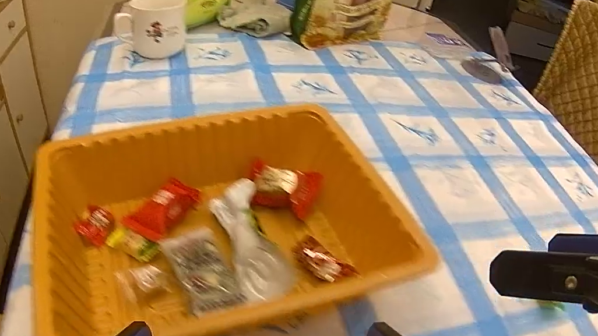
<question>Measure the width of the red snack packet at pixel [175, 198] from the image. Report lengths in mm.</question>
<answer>Just about 31 mm.</answer>
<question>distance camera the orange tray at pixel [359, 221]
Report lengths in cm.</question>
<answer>It's about 36.3 cm away.</answer>
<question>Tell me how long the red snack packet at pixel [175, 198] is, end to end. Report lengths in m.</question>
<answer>close to 0.063 m</answer>
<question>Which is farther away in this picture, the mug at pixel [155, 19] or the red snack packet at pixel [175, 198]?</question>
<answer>Probably the mug.</answer>
